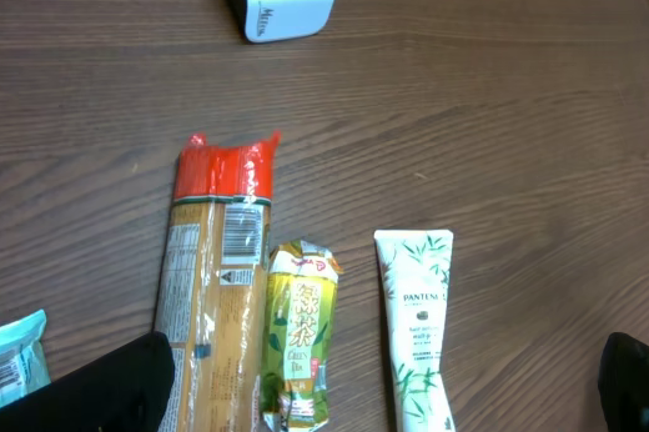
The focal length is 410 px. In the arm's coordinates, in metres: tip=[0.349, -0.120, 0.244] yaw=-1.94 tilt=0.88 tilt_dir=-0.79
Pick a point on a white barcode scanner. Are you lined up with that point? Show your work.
White barcode scanner: pixel (282, 11)
Going straight down, the gripper lands at: (230, 348)
Error right in the image ≈ 0.004 m
Error up in the image ≈ 0.291 m
Image right, in the arm's axes = (cos(yaw), sin(yaw)) = (cos(-1.94), sin(-1.94)) = (-0.361, -0.933)
Image up, in the arm's axes = (-sin(yaw), cos(yaw)) = (0.933, -0.361)
Move = error right × image right + error up × image up = 0.004 × (-0.361, -0.933) + 0.291 × (0.933, -0.361) = (0.270, -0.109) m
Goal = tip + move = (0.349, -0.120) + (0.270, -0.109) = (0.619, -0.229) m
Length of the move = √(0.270² + (-0.109)²) = 0.291 m
Lined up (within 0.02 m)? 0.291 ≥ 0.02, so no
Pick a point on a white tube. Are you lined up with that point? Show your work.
White tube: pixel (416, 250)
Going straight down, the gripper lands at: (230, 348)
Error right in the image ≈ 0.152 m
Error up in the image ≈ 0.089 m
Image right, in the arm's axes = (cos(yaw), sin(yaw)) = (cos(-1.94), sin(-1.94)) = (-0.361, -0.933)
Image up, in the arm's axes = (-sin(yaw), cos(yaw)) = (0.933, -0.361)
Move = error right × image right + error up × image up = 0.152 × (-0.361, -0.933) + 0.089 × (0.933, -0.361) = (0.028, -0.174) m
Goal = tip + move = (0.349, -0.120) + (0.028, -0.174) = (0.377, -0.294) m
Length of the move = √(0.028² + (-0.174)²) = 0.176 m
Lined up (within 0.02 m)? 0.176 ≥ 0.02, so no
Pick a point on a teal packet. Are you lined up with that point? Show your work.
Teal packet: pixel (13, 373)
Going straight down, the gripper lands at: (230, 348)
Error right in the image ≈ -0.120 m
Error up in the image ≈ -0.015 m
Image right, in the arm's axes = (cos(yaw), sin(yaw)) = (cos(-1.94), sin(-1.94)) = (-0.361, -0.933)
Image up, in the arm's axes = (-sin(yaw), cos(yaw)) = (0.933, -0.361)
Move = error right × image right + error up × image up = -0.120 × (-0.361, -0.933) + (-0.015) × (0.933, -0.361) = (0.029, 0.117) m
Goal = tip + move = (0.349, -0.120) + (0.029, 0.117) = (0.378, -0.003) m
Length of the move = √(0.029² + 0.117²) = 0.121 m
Lined up (within 0.02 m)? 0.121 ≥ 0.02, so no
